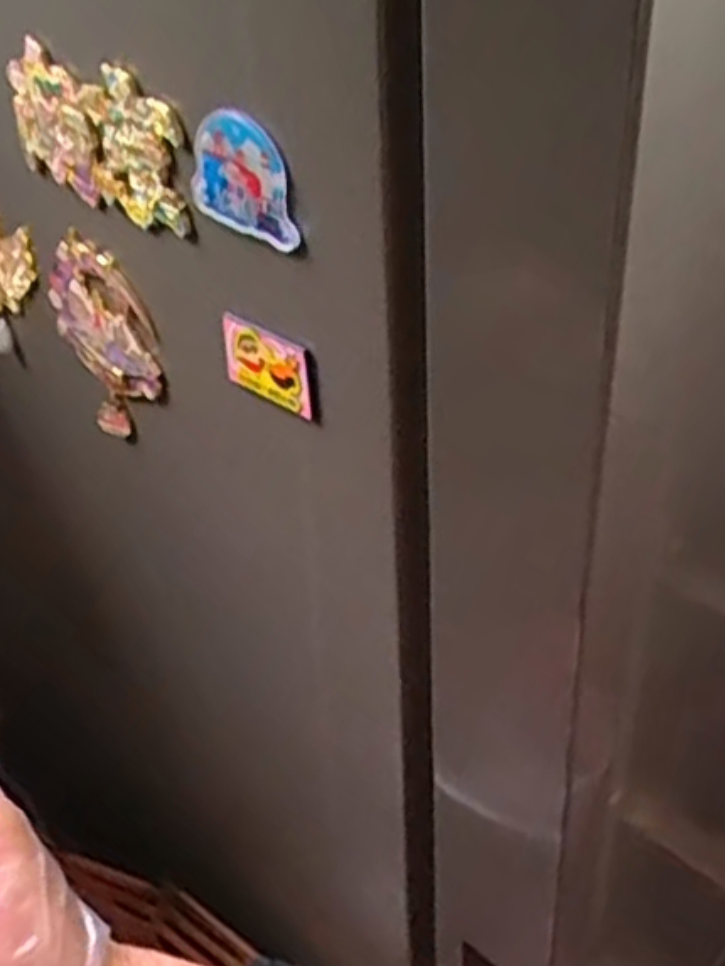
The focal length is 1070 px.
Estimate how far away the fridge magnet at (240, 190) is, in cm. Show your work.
Edges: (229, 107), (258, 242)
Real span ≈ 4.5 cm
Span in pixels = √((258 - 229)² + (242 - 107)²) = 138 px
Distance from the camera = focal length · real span / span in pixels = 1070 · 4.5 / 138 = 34.9 cm
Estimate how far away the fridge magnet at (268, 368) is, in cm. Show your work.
Edges: (225, 314), (313, 421)
Real span ≈ 5.1 cm
Span in pixels = √((313 - 225)² + (421 - 314)²) = 139 px
Distance from the camera = focal length · real span / span in pixels = 1070 · 5.1 / 139 = 39.3 cm
